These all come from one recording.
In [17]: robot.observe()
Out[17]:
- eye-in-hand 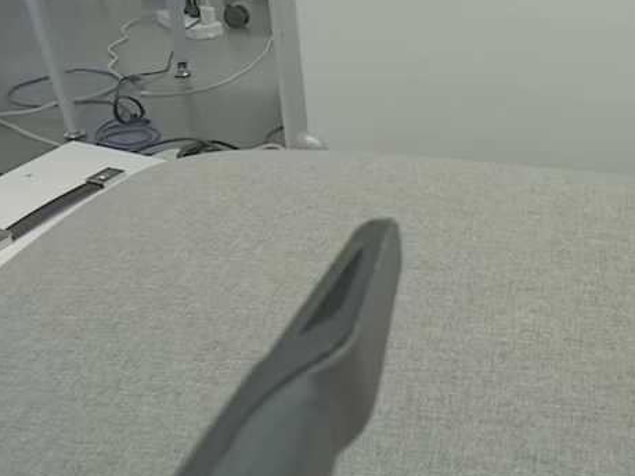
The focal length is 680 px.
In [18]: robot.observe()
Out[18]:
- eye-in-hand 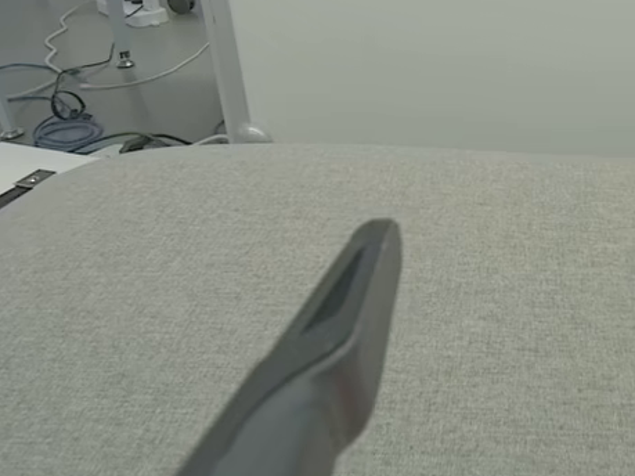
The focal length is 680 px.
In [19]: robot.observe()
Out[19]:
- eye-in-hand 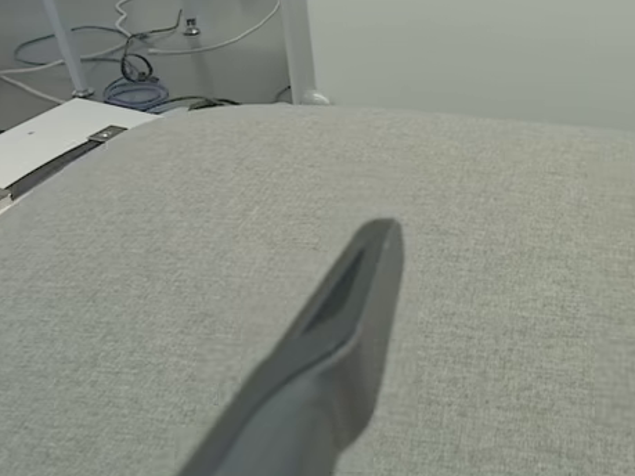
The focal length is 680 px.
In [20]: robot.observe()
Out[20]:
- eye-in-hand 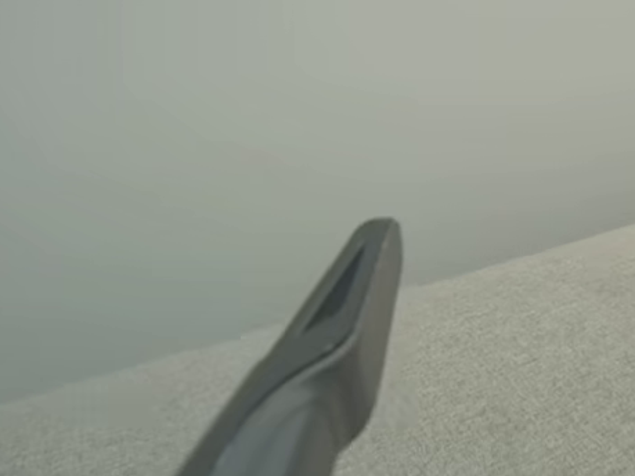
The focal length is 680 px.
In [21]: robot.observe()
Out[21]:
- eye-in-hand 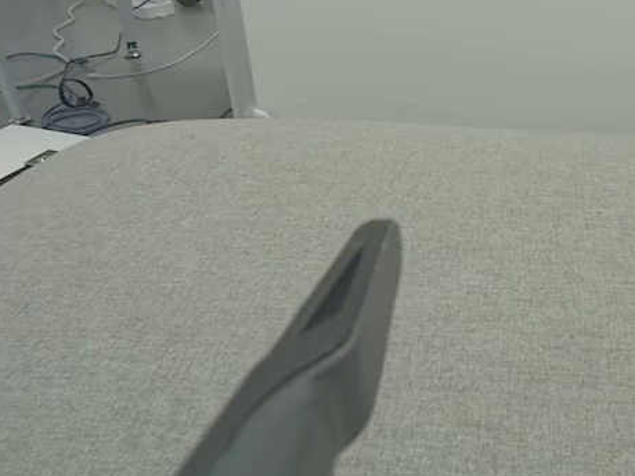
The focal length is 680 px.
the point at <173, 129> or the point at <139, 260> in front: the point at <139, 260>
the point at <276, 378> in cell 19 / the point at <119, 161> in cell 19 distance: 0.408 m
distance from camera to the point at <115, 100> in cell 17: 1.624 m
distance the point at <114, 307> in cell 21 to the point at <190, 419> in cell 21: 0.085 m
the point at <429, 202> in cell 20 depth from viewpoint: 0.587 m
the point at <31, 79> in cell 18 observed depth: 1.684 m
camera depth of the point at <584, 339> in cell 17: 0.306 m
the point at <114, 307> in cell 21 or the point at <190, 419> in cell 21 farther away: the point at <114, 307> in cell 21
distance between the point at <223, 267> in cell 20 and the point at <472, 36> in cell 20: 0.270 m
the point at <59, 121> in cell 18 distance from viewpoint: 1.453 m
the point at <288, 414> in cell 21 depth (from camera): 0.077 m
